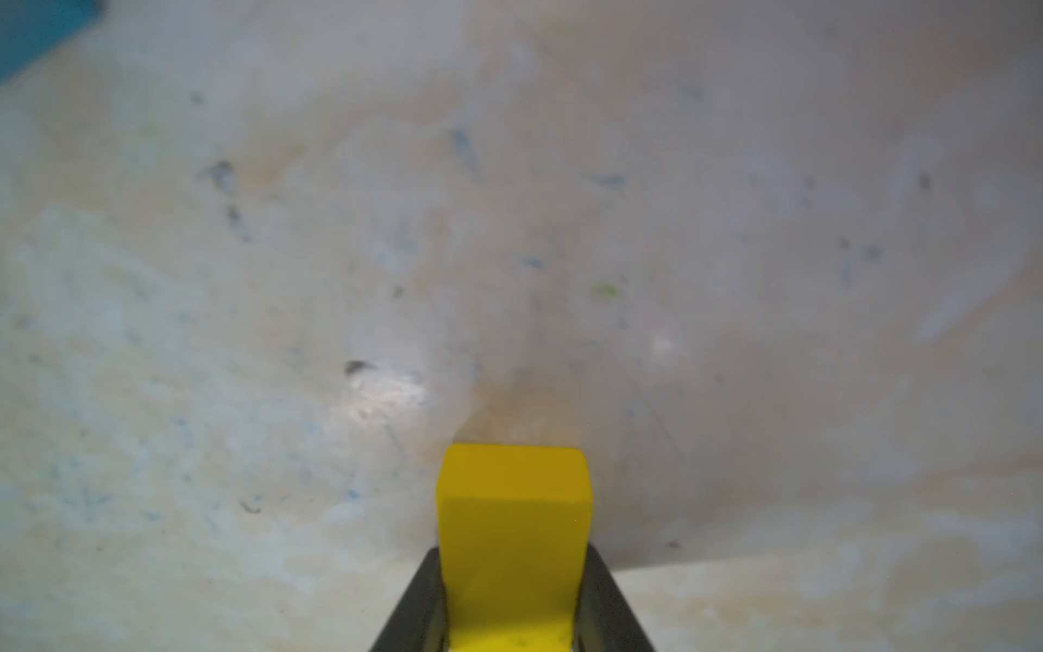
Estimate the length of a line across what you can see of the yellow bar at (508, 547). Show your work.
Physical span ≈ 2.9 cm
Opposite edges: (440, 547), (585, 547)
Span in pixels = 585 − 440 = 145 px
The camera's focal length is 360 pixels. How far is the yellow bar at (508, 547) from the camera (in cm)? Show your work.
Depth = focal length × physical span ÷ span in pixels = 360 × 2.9 ÷ 145 = 7.2 cm
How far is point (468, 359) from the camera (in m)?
0.069
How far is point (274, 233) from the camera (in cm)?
6.1
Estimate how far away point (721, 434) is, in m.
0.073
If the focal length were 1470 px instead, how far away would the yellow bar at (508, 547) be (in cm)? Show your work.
Depth = focal length × physical span ÷ span in pixels = 1470 × 2.9 ÷ 145 = 29.4 cm
